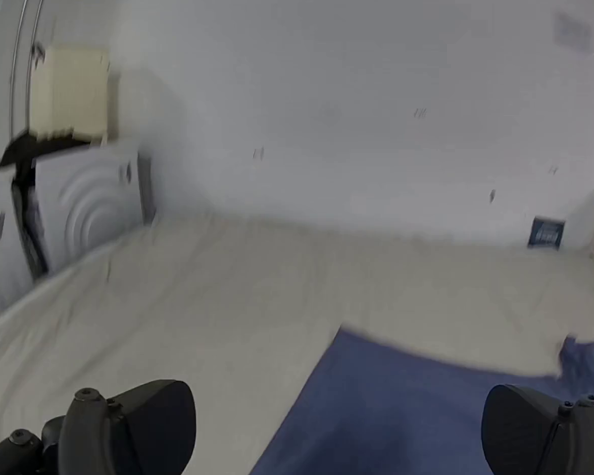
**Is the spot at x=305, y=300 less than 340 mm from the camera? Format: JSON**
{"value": false}

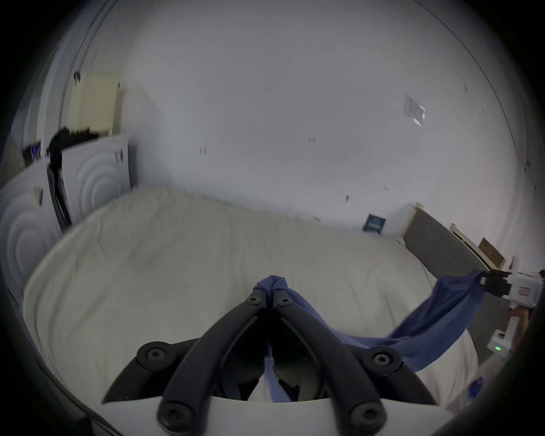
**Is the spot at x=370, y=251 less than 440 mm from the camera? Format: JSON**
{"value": false}

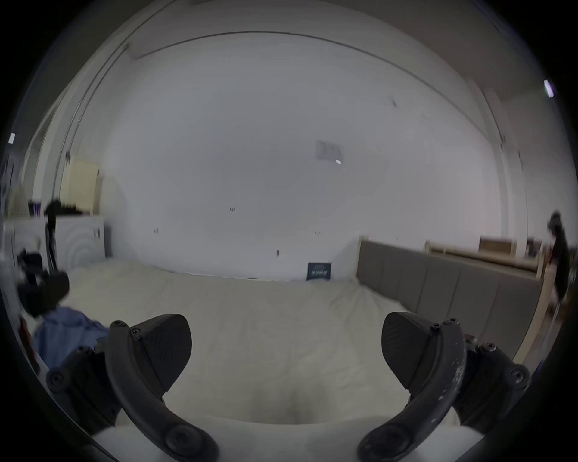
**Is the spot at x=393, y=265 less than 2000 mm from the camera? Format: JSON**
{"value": true}

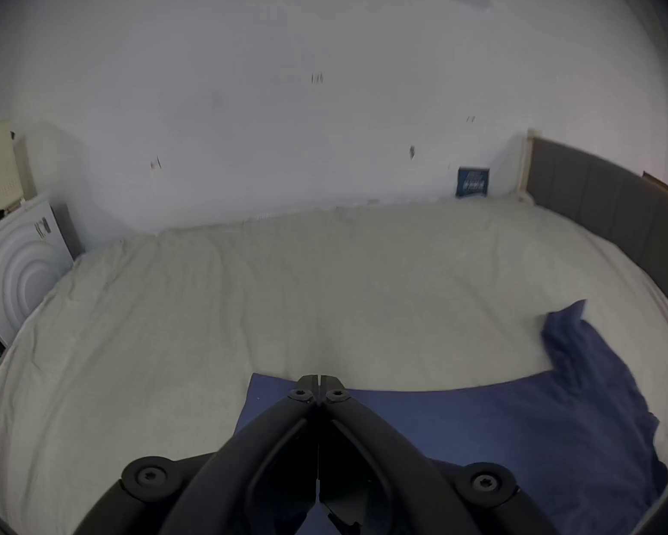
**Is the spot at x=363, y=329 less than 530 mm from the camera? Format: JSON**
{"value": true}

